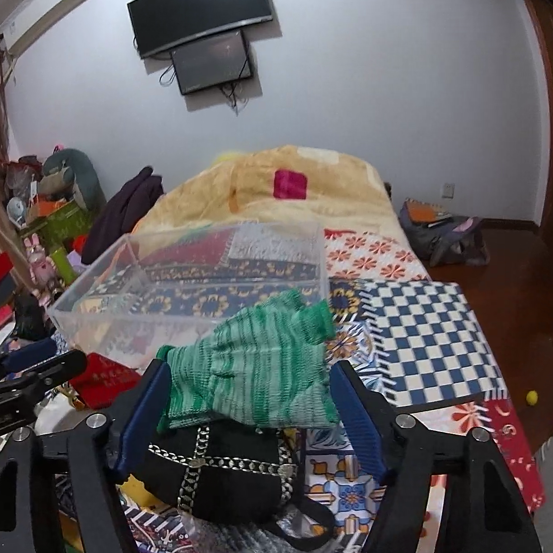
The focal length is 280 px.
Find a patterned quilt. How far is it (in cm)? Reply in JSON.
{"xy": [414, 326], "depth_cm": 24.4}
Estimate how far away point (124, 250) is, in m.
0.339
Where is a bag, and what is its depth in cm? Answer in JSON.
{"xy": [441, 227], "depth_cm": 104.8}
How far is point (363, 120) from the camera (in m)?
1.154
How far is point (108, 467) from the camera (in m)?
0.057
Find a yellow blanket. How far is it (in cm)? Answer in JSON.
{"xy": [280, 185], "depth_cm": 66.4}
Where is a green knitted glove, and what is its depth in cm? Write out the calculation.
Pixel: (251, 367)
Edges: (245, 307), (248, 425)
Span in pixels = √((248 − 245)² + (425 − 307)²) = 118 px
Physical span ≈ 6.3 cm
Distance = focal length × physical span / span in pixels = 280 × 6.3 / 118 = 14.9 cm
